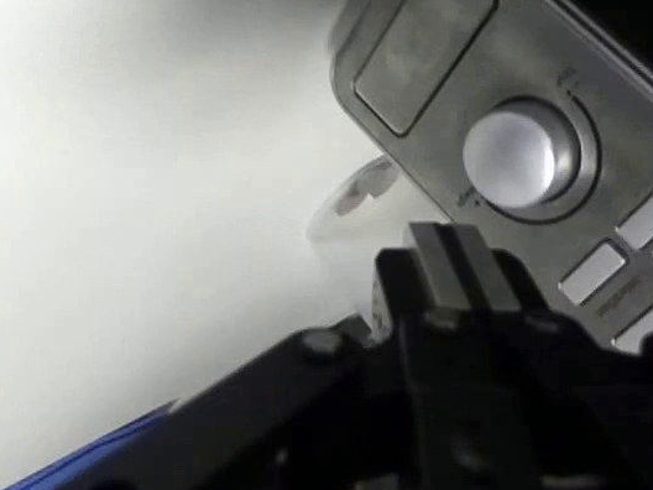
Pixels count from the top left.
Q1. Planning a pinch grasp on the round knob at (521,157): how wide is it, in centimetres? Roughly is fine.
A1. That'd be about 3 centimetres.

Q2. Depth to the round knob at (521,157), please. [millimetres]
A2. Its depth is about 264 millimetres.

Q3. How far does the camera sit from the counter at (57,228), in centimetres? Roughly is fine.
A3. The depth is 32 centimetres.

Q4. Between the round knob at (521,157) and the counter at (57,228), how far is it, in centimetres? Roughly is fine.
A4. roughly 16 centimetres

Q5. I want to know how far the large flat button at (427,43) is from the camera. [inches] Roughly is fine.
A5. Depth: 11 inches.

